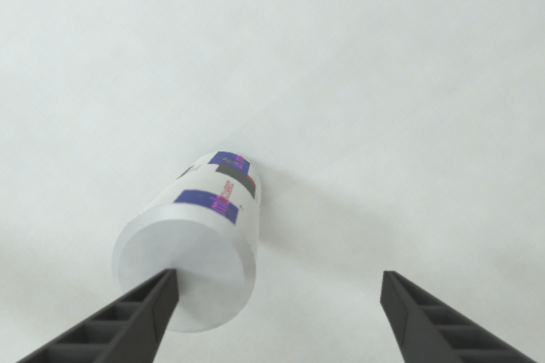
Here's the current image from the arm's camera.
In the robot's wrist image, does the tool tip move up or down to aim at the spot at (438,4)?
up
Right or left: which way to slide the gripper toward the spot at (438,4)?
right
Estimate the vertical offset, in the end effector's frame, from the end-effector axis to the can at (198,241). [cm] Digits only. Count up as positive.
+1.6
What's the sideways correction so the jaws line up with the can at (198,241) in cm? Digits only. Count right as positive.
-2.8
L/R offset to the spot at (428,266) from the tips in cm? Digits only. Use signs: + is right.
+11.8
